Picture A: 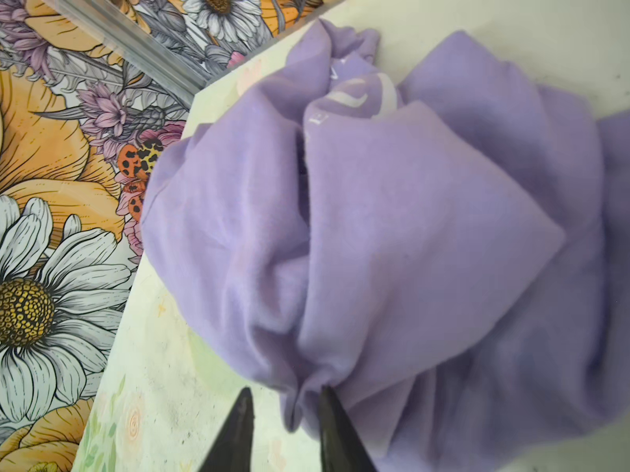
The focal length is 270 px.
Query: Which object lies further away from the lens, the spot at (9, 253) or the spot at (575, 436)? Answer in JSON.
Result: {"value": "spot at (9, 253)"}
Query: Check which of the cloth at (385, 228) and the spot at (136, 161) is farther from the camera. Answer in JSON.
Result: {"value": "spot at (136, 161)"}
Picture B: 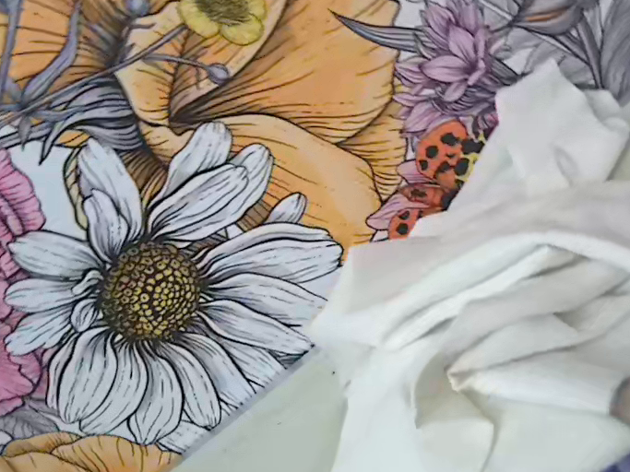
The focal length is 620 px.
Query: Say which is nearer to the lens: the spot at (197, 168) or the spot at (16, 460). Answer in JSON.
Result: {"value": "spot at (197, 168)"}
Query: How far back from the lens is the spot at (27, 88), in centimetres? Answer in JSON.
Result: {"value_cm": 53.7}
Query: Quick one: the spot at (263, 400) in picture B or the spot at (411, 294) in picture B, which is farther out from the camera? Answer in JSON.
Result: {"value": "spot at (263, 400) in picture B"}
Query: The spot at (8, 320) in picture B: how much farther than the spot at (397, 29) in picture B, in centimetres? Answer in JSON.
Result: {"value_cm": 15.0}
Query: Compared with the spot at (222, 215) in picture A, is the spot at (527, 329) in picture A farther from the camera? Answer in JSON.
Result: {"value": false}
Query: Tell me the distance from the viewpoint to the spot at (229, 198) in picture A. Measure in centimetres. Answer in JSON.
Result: {"value_cm": 11.8}
